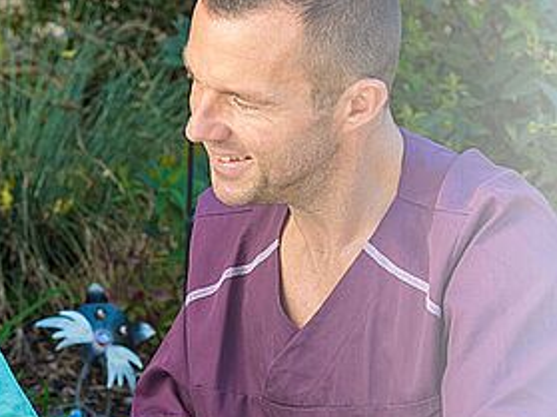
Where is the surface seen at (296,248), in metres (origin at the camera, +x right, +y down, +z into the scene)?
(0.02, 0.05, 2.37)

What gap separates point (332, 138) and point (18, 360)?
7.24 ft

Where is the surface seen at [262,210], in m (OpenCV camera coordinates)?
(-0.02, 0.00, 2.41)

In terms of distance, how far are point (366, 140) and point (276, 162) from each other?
0.39 ft

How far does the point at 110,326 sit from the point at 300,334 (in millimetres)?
1831

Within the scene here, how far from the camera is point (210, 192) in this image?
250 cm

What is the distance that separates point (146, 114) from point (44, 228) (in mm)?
426

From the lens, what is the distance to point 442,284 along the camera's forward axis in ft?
7.05

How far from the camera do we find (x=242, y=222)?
242 cm

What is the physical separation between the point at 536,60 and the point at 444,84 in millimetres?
249

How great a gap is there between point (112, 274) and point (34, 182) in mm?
283

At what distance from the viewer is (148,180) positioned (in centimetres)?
486

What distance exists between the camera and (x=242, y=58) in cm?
223

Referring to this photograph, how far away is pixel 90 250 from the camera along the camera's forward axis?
15.0 ft

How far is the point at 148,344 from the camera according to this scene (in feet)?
14.0

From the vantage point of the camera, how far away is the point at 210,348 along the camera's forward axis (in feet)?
7.75

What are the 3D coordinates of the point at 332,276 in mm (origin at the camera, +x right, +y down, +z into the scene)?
(62, 78, 2305)

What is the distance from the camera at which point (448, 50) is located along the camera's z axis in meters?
4.29
